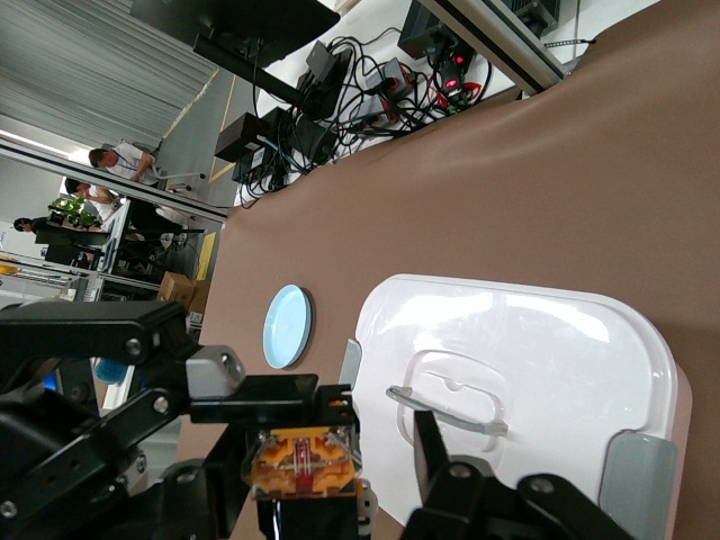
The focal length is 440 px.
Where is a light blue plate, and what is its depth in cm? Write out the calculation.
Pixel: (288, 320)
Opposite edges: (279, 367), (295, 286)
Apparent size = √((295 − 279)² + (367 − 286)²) = 83 px
Actual size ≈ 18.2 cm
Depth = focal length × actual size ÷ apparent size = 440 × 18.2 ÷ 83 = 96.5 cm
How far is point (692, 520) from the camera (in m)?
0.362
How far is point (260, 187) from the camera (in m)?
1.281
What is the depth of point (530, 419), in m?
0.334
